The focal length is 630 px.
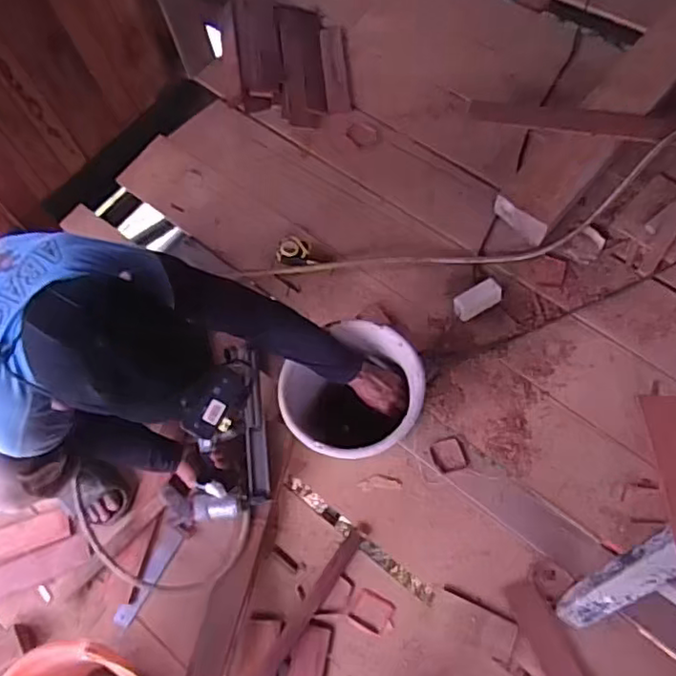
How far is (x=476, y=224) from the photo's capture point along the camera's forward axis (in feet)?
4.943

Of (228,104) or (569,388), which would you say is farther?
(228,104)

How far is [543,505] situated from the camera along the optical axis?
126.4 cm

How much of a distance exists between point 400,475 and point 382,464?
43mm

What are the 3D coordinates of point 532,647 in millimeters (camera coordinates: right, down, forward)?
(360, 574, 1158)

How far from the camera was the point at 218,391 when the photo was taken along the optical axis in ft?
2.860

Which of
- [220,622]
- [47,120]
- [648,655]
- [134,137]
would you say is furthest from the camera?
[134,137]

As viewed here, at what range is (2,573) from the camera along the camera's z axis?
133.6 centimetres

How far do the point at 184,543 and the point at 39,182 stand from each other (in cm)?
96.8

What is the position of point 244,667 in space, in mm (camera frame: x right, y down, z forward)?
(-180, 639, 1212)

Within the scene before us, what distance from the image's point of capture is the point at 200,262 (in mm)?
1532

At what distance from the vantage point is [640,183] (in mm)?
1428

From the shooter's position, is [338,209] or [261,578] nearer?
[261,578]

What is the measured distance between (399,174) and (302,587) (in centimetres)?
99.2

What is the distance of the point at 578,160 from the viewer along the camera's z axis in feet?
4.713

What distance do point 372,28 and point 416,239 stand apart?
0.632 metres

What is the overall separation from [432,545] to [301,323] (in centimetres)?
51.9

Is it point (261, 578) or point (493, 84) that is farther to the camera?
point (493, 84)

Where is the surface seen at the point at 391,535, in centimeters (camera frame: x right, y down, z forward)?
(11.0, 40.2, 127.4)

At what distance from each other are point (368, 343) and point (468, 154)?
2.015ft

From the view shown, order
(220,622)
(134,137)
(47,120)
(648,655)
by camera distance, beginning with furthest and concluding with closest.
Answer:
(134,137) → (47,120) → (220,622) → (648,655)

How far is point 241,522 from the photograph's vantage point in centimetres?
128.1

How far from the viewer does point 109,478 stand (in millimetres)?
1347
